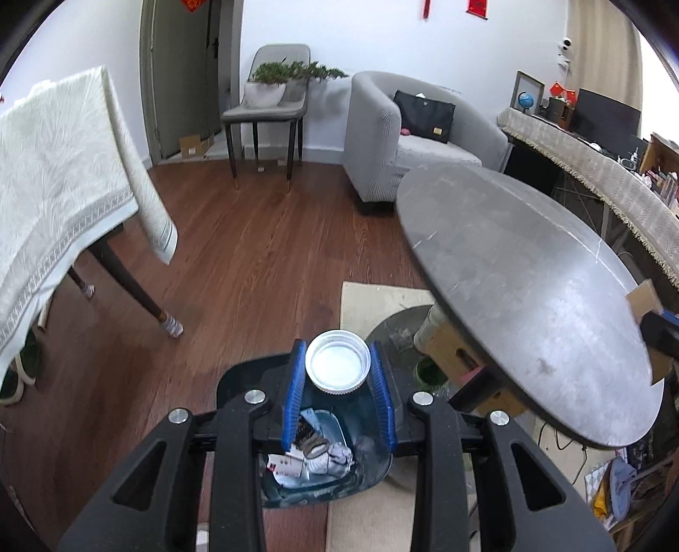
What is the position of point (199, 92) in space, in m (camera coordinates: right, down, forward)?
(-1.277, -1.695, 1.709)

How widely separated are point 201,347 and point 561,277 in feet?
2.628

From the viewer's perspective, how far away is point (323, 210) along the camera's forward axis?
47.47 inches

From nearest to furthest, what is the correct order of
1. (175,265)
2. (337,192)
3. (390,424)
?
(390,424) → (175,265) → (337,192)

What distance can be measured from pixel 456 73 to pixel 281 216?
4.575ft

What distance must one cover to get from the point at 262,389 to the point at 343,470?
544 mm

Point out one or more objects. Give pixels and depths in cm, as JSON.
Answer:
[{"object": "white cap", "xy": [338, 359], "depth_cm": 11.9}, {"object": "dark blue bin", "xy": [322, 450], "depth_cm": 48.6}, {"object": "wood floor", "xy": [238, 264], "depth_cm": 90.4}, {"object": "round grey table", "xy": [522, 289], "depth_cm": 17.8}, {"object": "pale rug", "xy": [374, 301], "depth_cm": 83.6}]

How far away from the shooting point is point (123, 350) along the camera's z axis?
58.8cm

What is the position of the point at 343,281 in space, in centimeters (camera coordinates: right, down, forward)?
(1.5, 2.0, 88.8)

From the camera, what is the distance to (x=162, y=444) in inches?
1.84

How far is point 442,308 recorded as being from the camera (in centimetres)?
16.6

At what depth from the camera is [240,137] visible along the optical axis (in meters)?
1.548

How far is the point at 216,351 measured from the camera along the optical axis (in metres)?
0.653

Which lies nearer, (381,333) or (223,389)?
(223,389)

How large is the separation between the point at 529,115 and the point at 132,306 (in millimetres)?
2198

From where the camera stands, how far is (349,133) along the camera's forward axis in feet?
3.719

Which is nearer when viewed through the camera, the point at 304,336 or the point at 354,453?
the point at 354,453

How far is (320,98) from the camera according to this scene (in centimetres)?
135.5
